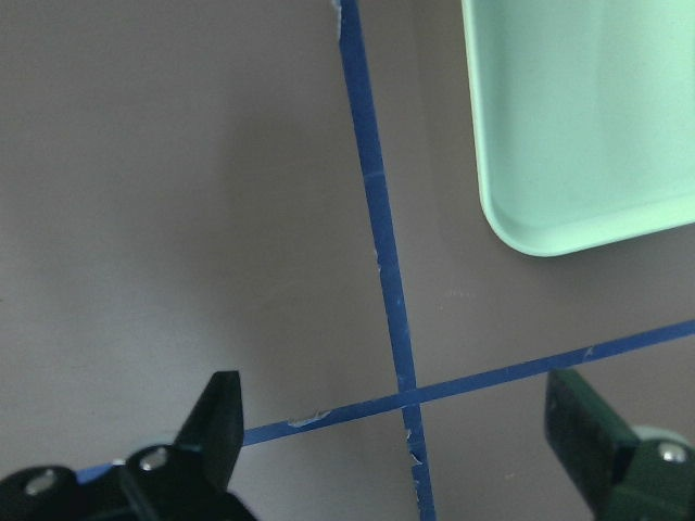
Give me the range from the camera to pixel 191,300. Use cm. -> Maybe 22.9 cm.
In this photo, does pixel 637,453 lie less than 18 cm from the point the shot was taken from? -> yes
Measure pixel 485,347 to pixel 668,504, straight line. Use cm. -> About 18.0 cm apart.
